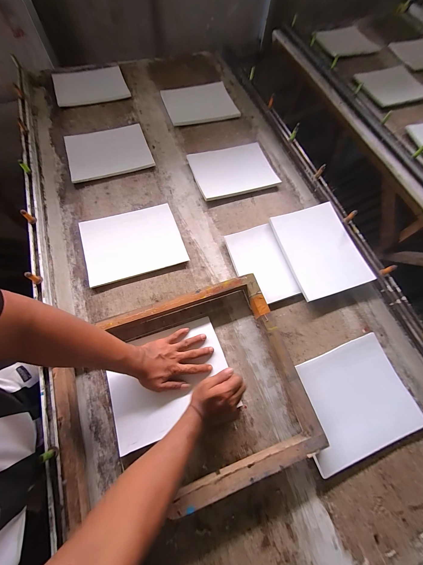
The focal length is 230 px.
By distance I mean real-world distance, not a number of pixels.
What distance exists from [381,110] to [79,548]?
1.36m

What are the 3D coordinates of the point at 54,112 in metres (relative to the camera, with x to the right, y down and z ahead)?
(-0.565, -0.614, 0.783)

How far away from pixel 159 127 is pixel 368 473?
1134mm

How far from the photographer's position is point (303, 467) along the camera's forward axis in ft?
1.64

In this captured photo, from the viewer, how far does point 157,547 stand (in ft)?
1.44

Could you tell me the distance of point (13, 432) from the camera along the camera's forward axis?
337 mm

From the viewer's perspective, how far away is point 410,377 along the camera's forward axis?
56.7 cm

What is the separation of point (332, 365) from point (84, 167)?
0.90 m

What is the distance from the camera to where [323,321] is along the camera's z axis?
608mm

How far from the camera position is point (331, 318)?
611 millimetres

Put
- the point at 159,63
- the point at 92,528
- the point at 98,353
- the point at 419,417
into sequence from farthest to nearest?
1. the point at 159,63
2. the point at 419,417
3. the point at 98,353
4. the point at 92,528

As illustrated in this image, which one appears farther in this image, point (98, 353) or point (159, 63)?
point (159, 63)

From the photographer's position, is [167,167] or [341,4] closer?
[167,167]

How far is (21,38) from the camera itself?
0.91 metres

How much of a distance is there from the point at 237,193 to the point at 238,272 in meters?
0.27

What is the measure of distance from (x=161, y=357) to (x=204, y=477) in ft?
0.80

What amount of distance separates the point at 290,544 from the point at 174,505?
0.784 feet

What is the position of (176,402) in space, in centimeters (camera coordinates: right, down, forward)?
(-7.8, 26.5, 51.3)

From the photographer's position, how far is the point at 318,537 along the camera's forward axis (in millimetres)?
453

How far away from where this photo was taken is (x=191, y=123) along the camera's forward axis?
31.96 inches

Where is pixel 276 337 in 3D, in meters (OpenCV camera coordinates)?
(0.154, 0.126, 0.540)

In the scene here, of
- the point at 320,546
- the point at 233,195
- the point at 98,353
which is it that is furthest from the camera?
the point at 233,195
